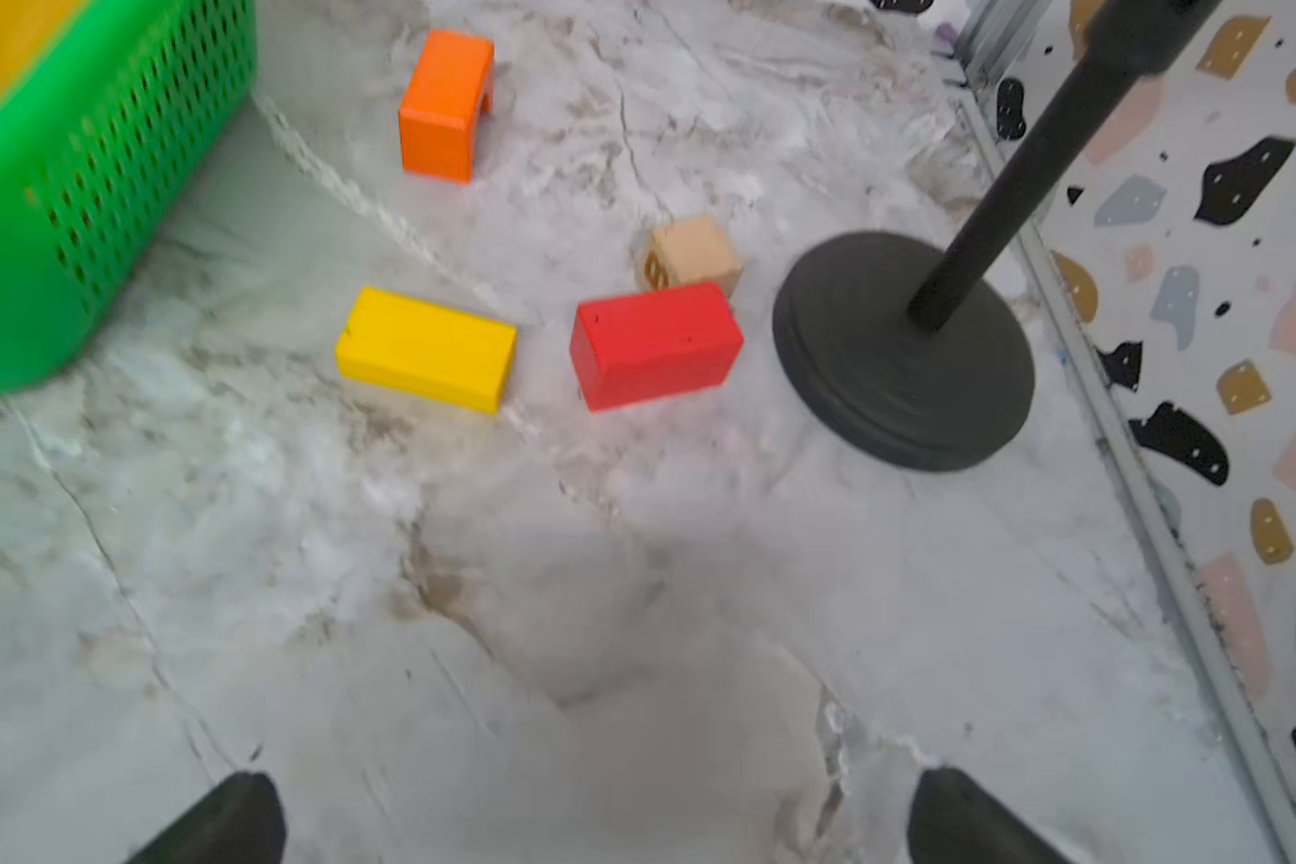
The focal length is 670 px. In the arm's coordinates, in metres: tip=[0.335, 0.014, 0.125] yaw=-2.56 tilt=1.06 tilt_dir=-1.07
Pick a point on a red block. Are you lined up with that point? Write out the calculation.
Red block: at (656, 343)
Where the gripper would land if lowered straight down: (549, 850)
Offset right in the image ~ 0.029 m
Offset up in the image ~ 0.144 m
Image right, in the arm's axes = (cos(yaw), sin(yaw)) = (cos(-2.56), sin(-2.56)) = (-0.836, -0.549)
Image up, in the arm's axes = (-sin(yaw), cos(yaw)) = (0.549, -0.836)
Move = offset right * image right + offset up * image up = 0.029 * (-0.836, -0.549) + 0.144 * (0.549, -0.836) = (0.055, -0.136) m
Goal = tip + move = (0.335, 0.014) + (0.055, -0.136) = (0.390, -0.122) m
Distance to move = sqrt(0.055**2 + (-0.136)**2) = 0.147 m
Lined up (within 0.02 m)? 0.147 >= 0.02, so no
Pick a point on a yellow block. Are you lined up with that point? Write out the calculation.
Yellow block: at (418, 347)
Where the gripper would land if lowered straight down: (549, 850)
Offset right in the image ~ -0.055 m
Offset up in the image ~ 0.142 m
Image right, in the arm's axes = (cos(yaw), sin(yaw)) = (cos(-2.56), sin(-2.56)) = (-0.836, -0.549)
Image up, in the arm's axes = (-sin(yaw), cos(yaw)) = (0.549, -0.836)
Move = offset right * image right + offset up * image up = -0.055 * (-0.836, -0.549) + 0.142 * (0.549, -0.836) = (0.124, -0.089) m
Goal = tip + move = (0.335, 0.014) + (0.124, -0.089) = (0.459, -0.075) m
Distance to move = sqrt(0.124**2 + (-0.089)**2) = 0.153 m
Lined up (within 0.02 m)? 0.153 >= 0.02, so no
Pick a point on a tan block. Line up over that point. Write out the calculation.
Tan block: at (689, 252)
Where the gripper would land if lowered straight down: (549, 850)
Offset right in the image ~ 0.044 m
Offset up in the image ~ 0.187 m
Image right, in the arm's axes = (cos(yaw), sin(yaw)) = (cos(-2.56), sin(-2.56)) = (-0.836, -0.549)
Image up, in the arm's axes = (-sin(yaw), cos(yaw)) = (0.549, -0.836)
Move = offset right * image right + offset up * image up = 0.044 * (-0.836, -0.549) + 0.187 * (0.549, -0.836) = (0.066, -0.180) m
Goal = tip + move = (0.335, 0.014) + (0.066, -0.180) = (0.401, -0.166) m
Distance to move = sqrt(0.066**2 + (-0.180)**2) = 0.192 m
Lined up to begin with (within 0.02 m)? 0.192 >= 0.02, so no
